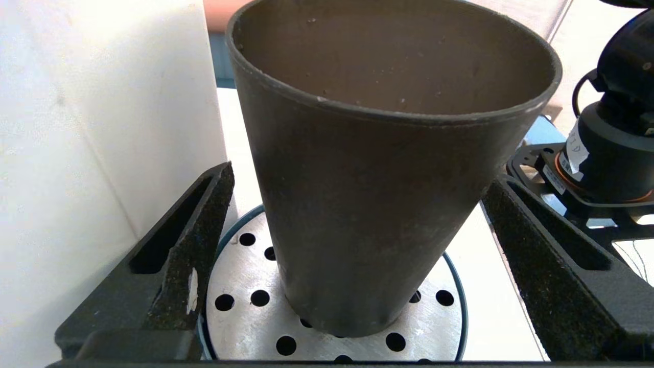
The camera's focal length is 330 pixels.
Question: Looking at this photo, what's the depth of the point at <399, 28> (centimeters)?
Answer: Estimated at 10.4cm.

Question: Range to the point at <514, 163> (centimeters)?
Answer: Estimated at 39.9cm.

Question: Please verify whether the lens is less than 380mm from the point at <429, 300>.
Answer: yes

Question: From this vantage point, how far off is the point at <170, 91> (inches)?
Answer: Around 4.2in.

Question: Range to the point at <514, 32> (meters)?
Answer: Somewhere near 0.083m.

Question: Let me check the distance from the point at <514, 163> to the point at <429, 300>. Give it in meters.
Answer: Looks like 0.312m.

